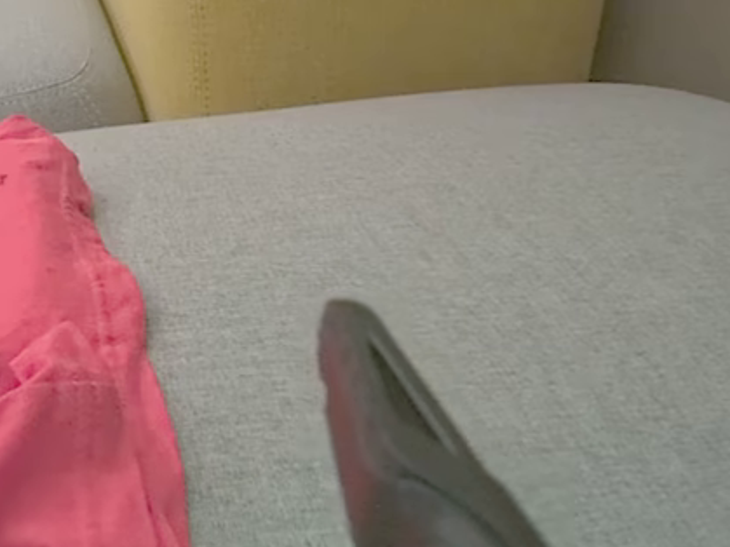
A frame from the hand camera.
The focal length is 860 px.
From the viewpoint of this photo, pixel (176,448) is 8.7 inches away.
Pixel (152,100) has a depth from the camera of 24.7 inches.
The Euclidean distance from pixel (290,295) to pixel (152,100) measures 15.5 inches.
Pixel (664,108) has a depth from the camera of 18.8 inches.
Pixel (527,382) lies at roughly 10.3 inches from the camera.
